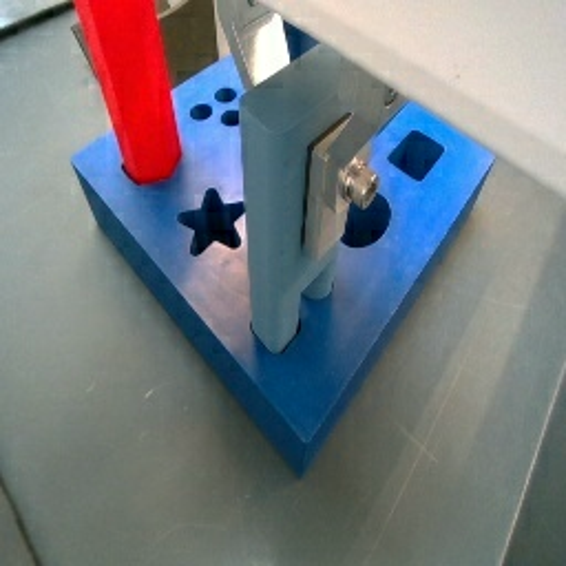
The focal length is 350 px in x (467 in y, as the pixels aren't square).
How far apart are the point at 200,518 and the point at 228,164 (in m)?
0.174

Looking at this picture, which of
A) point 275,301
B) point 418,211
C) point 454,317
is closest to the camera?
point 275,301

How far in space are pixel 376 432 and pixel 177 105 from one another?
24.1 cm

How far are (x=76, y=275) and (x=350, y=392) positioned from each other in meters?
0.216

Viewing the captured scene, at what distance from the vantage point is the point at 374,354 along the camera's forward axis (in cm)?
20.9

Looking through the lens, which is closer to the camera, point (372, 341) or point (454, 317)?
point (372, 341)

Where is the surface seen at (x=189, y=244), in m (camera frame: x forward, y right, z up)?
(0.216, -0.054, 0.019)

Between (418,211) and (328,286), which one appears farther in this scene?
(418,211)

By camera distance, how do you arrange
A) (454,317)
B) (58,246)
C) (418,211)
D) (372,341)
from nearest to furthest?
(372,341)
(418,211)
(454,317)
(58,246)

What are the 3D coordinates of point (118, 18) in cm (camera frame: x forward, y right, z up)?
(17.7, -8.2, 10.3)

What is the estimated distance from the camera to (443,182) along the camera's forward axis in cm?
24.8

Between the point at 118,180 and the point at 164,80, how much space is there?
0.064 metres

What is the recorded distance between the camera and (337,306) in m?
0.196

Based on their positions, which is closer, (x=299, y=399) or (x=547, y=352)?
(x=299, y=399)

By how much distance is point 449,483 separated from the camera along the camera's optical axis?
0.657 ft

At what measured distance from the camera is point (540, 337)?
0.245 m

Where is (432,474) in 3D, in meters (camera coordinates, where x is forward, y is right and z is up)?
(0.202, 0.092, -0.083)

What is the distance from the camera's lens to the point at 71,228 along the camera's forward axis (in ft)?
0.950

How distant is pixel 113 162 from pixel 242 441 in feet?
0.568

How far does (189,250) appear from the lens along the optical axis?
0.214m

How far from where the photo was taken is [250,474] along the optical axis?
202mm

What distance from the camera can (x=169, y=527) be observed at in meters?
0.189

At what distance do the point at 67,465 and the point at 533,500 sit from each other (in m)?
0.268
